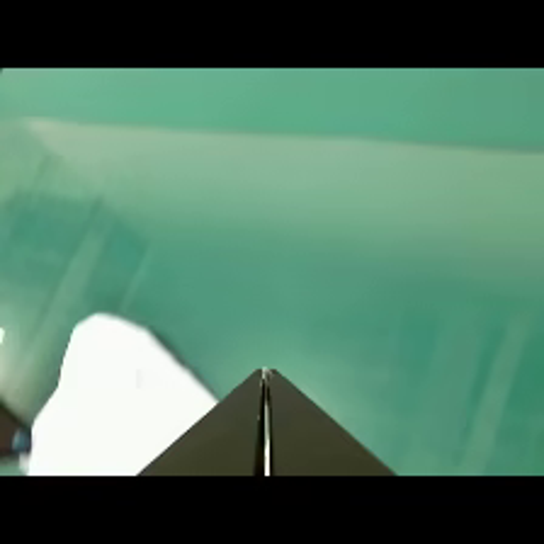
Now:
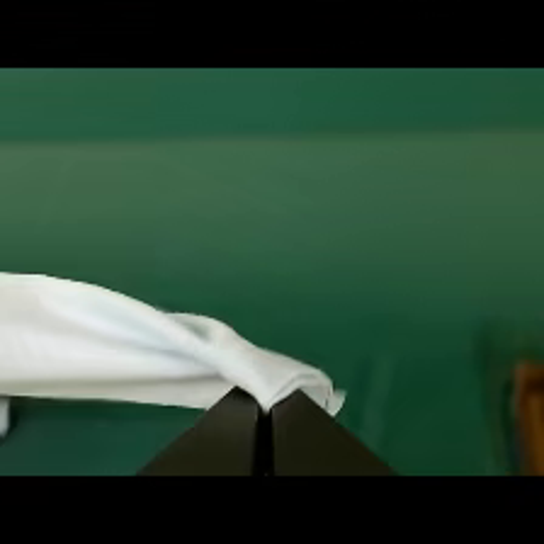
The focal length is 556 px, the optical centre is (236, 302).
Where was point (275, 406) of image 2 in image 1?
on the gripper
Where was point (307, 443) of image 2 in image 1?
on the gripper
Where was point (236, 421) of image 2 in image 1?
on the gripper
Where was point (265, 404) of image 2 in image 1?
moved
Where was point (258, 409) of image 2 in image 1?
on the gripper
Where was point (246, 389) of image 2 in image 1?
moved
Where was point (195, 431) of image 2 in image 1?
on the gripper
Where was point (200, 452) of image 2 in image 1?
on the gripper
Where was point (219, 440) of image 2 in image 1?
on the gripper
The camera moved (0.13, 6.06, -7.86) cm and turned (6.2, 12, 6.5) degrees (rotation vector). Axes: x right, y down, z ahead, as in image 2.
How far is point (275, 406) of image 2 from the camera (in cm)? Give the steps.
In image 1: it moves with the camera, so can't triangulate
Depth ≈ 13.9 cm
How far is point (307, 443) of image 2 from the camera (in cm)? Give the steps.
In image 1: it moves with the camera, so can't triangulate
Depth ≈ 11.5 cm
